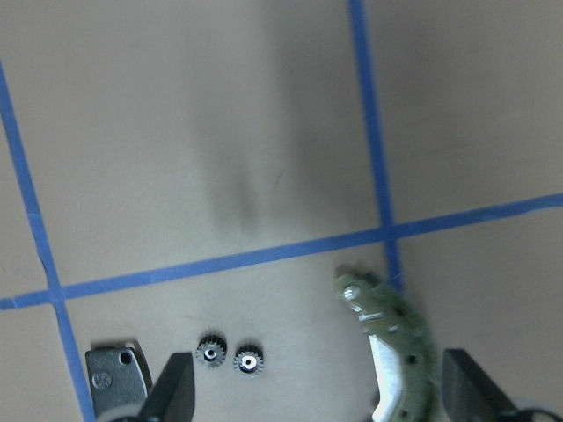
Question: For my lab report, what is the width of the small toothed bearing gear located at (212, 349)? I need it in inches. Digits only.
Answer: 0.8

